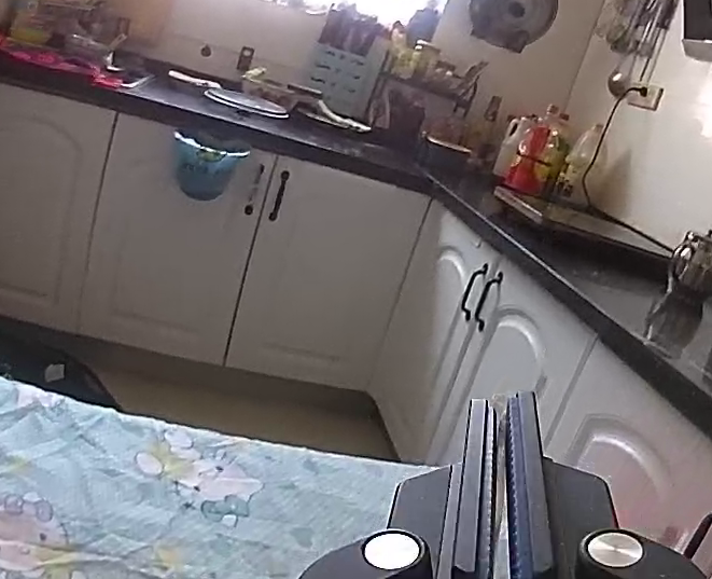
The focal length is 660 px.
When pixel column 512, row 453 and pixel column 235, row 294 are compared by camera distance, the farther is pixel column 235, row 294.
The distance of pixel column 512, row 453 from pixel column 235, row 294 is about five feet.
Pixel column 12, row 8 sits six feet from the camera.
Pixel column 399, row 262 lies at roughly six feet from the camera.
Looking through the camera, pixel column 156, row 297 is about five feet away.
